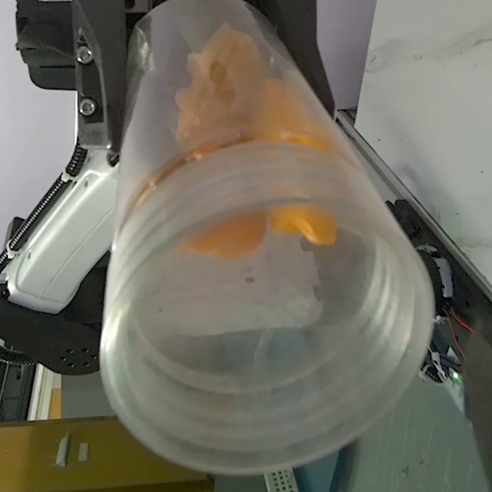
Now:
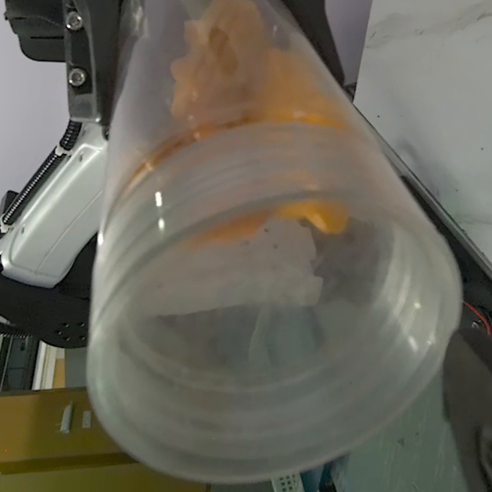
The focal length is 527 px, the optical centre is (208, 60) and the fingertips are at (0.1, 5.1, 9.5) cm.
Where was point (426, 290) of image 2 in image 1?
[404, 292]
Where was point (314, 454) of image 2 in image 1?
[307, 450]
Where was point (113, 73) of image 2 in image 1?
[122, 104]
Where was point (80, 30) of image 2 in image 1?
[90, 64]
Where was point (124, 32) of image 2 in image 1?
[132, 66]
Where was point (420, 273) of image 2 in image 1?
[398, 277]
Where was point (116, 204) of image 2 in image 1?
[126, 218]
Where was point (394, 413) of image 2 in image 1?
[382, 411]
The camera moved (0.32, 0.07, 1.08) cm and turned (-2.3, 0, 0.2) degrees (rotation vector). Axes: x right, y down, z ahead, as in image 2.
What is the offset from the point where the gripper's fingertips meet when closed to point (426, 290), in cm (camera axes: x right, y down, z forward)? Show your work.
Match in image 1: (404, 292)
Lens distortion: small, but non-square pixels can throw off triangulation
Estimated depth ≈ 8.3 cm
Right of the camera ≈ 3.5 cm
Down from the camera ≈ 3.4 cm
Offset = (right, down, depth) − fingertips = (3.5, 3.4, 8.3) − (0.1, 5.1, 9.5) = (3.4, -1.7, -1.2) cm
Would closing now pinch that exact spot? no
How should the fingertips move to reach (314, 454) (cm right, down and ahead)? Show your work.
Match in image 1: (307, 450)
Lens distortion: small
Corrected for the turn = (307, 450) rotated by (2.3, 0, -0.2) degrees = (306, 418)
Shift in y = 418 − 454 = -36 px
Pixels from centre = 418 − 60 = 358 px
Depth = (focal length × move down − pixels from centre × move ahead) ÷ shift = (527 × 0.07 − 358 × 1.08) ÷ (-36) = (36.89 − 386.64) ÷ (-36) = -349.75 ÷ (-36) = 9.7 cm
Right of the camera ≈ 2.0 cm
Down from the camera ≈ 6.8 cm
Offset = (right, down, depth) − fingertips = (2.0, 6.8, 9.7) − (0.1, 5.1, 9.5) = (1.9, 1.7, 0.2) cm
Would closing now pinch that exact spot? maybe
